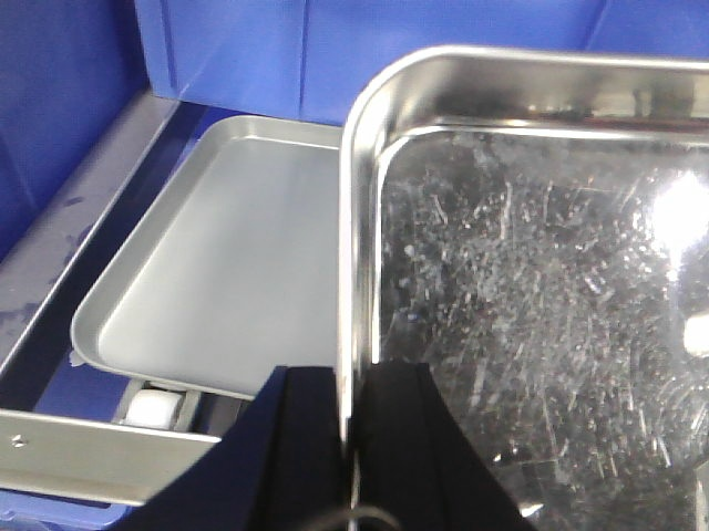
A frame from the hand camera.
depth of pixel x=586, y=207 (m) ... 0.160
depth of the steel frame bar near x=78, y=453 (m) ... 0.272
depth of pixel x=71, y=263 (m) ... 0.342
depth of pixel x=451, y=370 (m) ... 0.145
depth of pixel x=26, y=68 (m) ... 0.362
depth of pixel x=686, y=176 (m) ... 0.175
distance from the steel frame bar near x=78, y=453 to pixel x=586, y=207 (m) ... 0.257
